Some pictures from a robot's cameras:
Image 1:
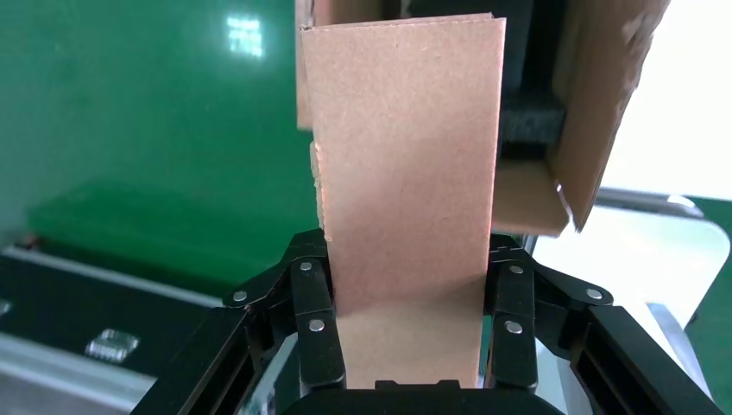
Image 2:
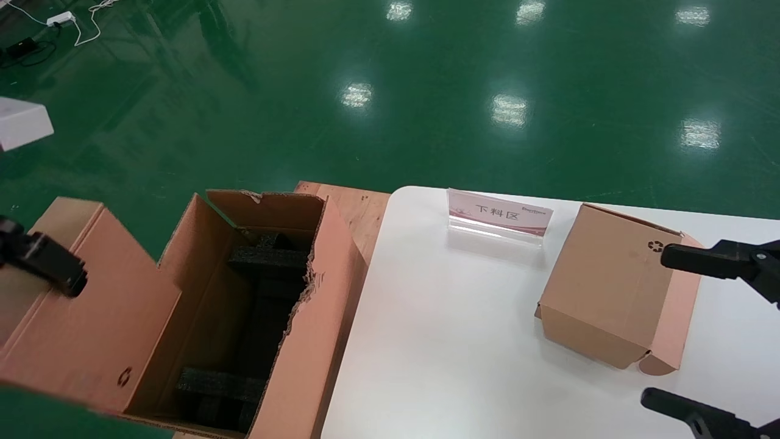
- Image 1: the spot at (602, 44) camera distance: 36.1 centimetres.
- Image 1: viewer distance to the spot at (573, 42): 44.6 centimetres.
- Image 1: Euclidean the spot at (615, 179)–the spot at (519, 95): 16.6 centimetres.
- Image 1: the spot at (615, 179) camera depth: 47.9 centimetres.
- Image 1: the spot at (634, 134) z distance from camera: 45.0 centimetres.
